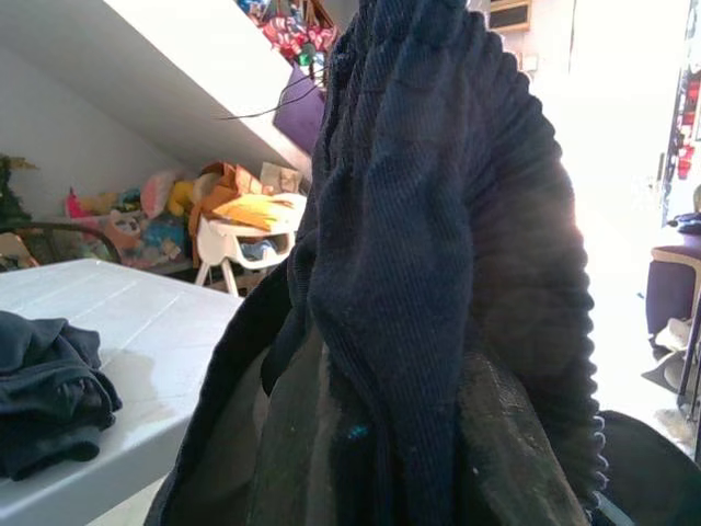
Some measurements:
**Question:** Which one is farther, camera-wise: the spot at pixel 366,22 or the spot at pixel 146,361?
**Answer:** spot at pixel 146,361

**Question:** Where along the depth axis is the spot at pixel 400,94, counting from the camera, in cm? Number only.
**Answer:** 6.9

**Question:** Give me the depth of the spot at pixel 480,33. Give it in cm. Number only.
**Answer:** 8.0

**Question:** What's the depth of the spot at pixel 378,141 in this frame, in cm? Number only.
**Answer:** 6.8

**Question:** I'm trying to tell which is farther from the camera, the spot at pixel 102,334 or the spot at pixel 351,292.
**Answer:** spot at pixel 102,334

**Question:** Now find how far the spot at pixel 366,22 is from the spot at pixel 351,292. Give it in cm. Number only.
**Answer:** 5.1

